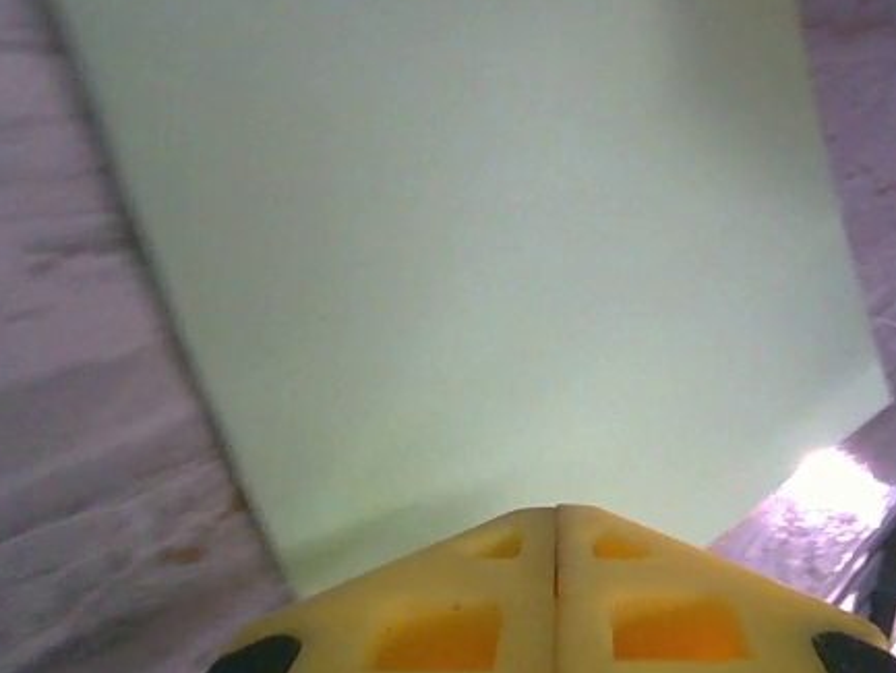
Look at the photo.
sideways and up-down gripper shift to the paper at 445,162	left by 1 centimeter; up by 4 centimeters
